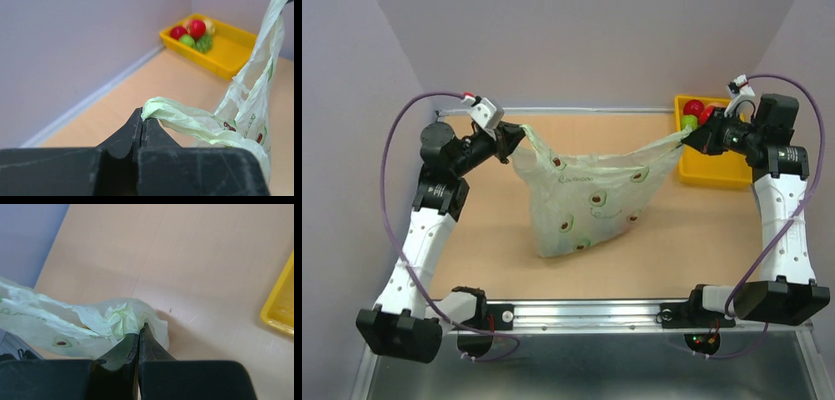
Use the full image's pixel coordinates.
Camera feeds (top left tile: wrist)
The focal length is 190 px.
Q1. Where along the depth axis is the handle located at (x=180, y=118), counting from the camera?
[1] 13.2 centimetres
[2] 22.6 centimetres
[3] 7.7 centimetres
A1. 1

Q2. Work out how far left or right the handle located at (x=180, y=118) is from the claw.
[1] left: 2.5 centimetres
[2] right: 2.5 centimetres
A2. 2

